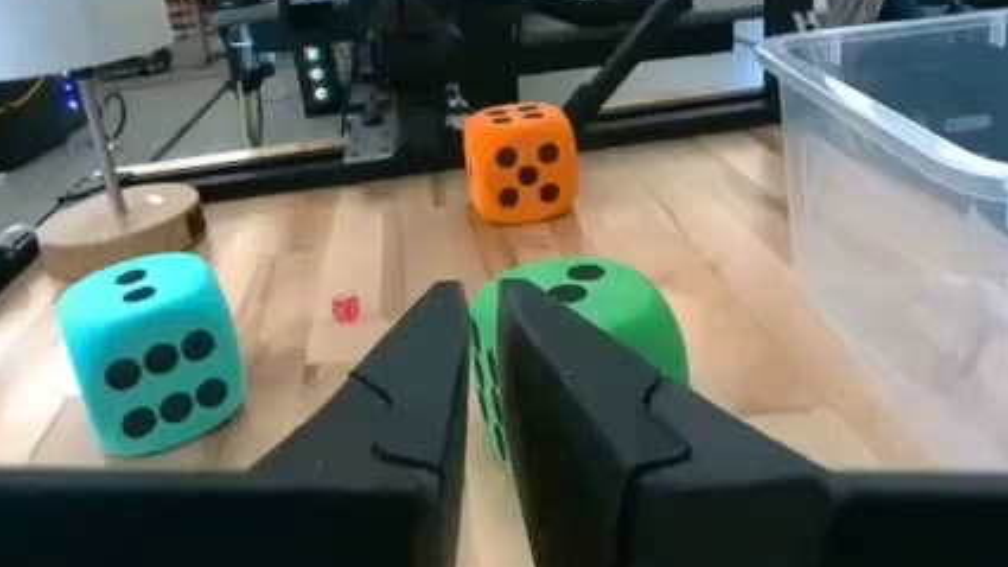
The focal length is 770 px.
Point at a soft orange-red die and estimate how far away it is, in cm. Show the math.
Location: (520, 141)
Edges: (468, 168), (575, 158)
Size in the image = sqrt((575 - 468)^2 + (168 - 158)^2) = 107 px
True size: about 8.3 cm
Distance = focal length * true size / size in the image = 770 * 8.3 / 107 = 59.7 cm
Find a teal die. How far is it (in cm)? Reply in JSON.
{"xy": [148, 323], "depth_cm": 37.6}
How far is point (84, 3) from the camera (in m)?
0.56
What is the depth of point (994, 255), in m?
0.26
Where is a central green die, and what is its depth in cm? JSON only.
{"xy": [610, 295], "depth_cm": 32.9}
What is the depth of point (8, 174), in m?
4.30
